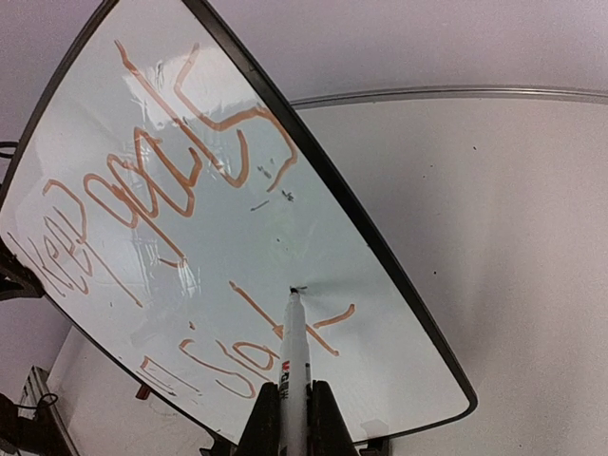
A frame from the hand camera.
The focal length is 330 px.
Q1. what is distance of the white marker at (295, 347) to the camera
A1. Approximately 0.102 m.

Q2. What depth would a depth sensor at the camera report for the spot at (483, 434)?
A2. The spot at (483, 434) sits about 0.186 m away.

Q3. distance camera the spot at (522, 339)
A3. Depth: 0.210 m.

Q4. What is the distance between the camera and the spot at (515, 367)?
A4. Around 0.202 m.

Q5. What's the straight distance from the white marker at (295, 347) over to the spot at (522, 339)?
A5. About 0.218 m, straight-line.

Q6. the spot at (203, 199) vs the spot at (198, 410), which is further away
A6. That would be the spot at (198, 410).

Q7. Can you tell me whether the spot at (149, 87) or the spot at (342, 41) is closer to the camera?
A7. I'd say the spot at (149, 87).

